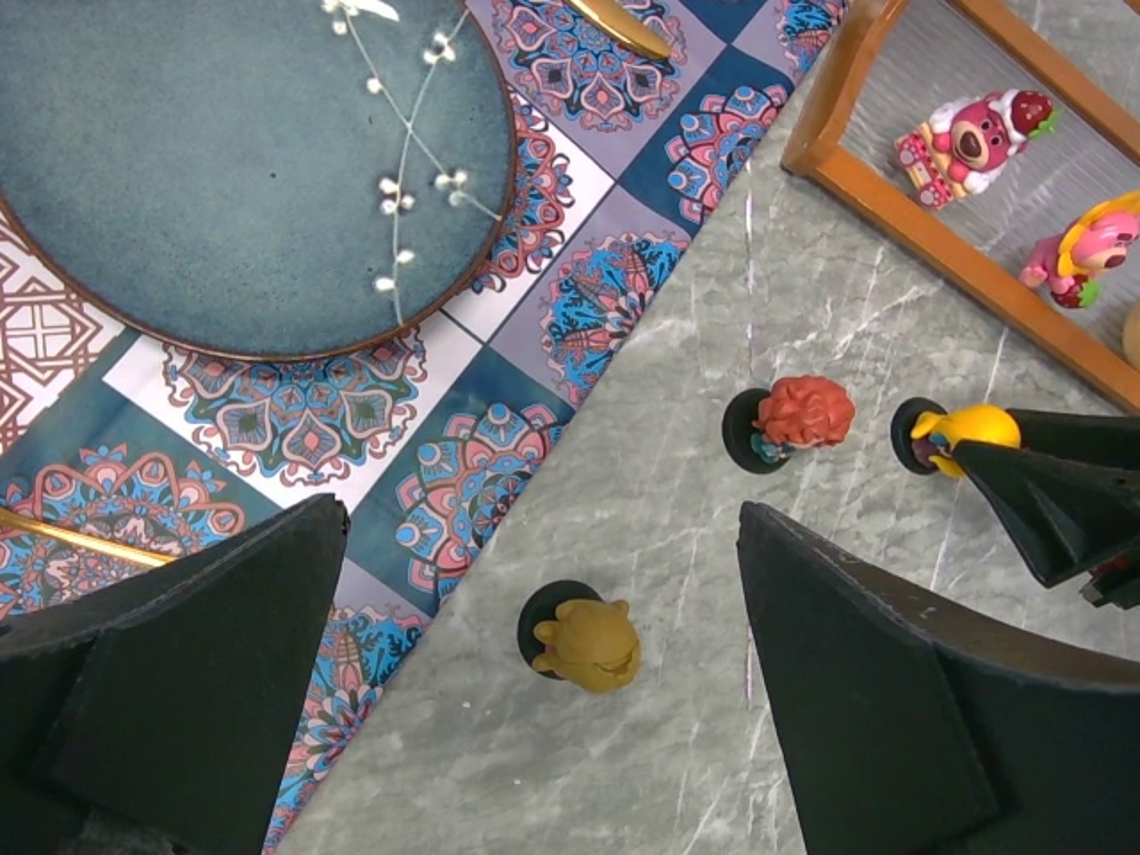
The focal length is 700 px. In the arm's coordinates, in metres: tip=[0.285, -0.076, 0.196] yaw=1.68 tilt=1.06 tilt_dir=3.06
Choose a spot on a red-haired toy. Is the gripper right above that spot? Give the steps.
Red-haired toy: pixel (802, 414)
Going straight down, the gripper lands at: (426, 525)
Offset right in the picture ≈ 0.168 m
Offset up in the picture ≈ 0.055 m
Picture right, in the arm's axes = (cos(yaw), sin(yaw)) = (cos(1.68), sin(1.68)) = (-0.109, 0.994)
Picture up, in the arm's axes = (-sin(yaw), cos(yaw)) = (-0.994, -0.109)
Move = offset right · picture right + offset up · picture up = 0.168 · (-0.109, 0.994) + 0.055 · (-0.994, -0.109) = (-0.073, 0.161) m
Goal = tip + move = (0.285, -0.076) + (-0.073, 0.161) = (0.212, 0.085) m
Distance to move = √((-0.073)² + 0.161²) = 0.177 m
Lined up (within 0.02 m)? 0.177 ≥ 0.02, so no
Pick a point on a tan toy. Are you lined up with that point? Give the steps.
Tan toy: pixel (576, 636)
Going straight down, the gripper lands at: (426, 525)
Offset right in the picture ≈ 0.058 m
Offset up in the picture ≈ -0.046 m
Picture right, in the arm's axes = (cos(yaw), sin(yaw)) = (cos(1.68), sin(1.68)) = (-0.109, 0.994)
Picture up, in the arm's axes = (-sin(yaw), cos(yaw)) = (-0.994, -0.109)
Move = offset right · picture right + offset up · picture up = 0.058 · (-0.109, 0.994) + (-0.046) · (-0.994, -0.109) = (0.039, 0.063) m
Goal = tip + move = (0.285, -0.076) + (0.039, 0.063) = (0.324, -0.013) m
Distance to move = √(0.039² + 0.063²) = 0.074 m
Lined up (within 0.02 m)? 0.074 ≥ 0.02, so no
